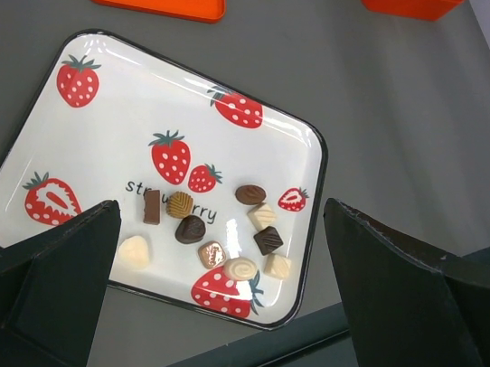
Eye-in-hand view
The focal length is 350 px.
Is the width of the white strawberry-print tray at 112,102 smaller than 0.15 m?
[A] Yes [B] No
[B] No
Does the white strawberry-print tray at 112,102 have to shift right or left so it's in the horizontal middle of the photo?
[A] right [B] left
[A] right
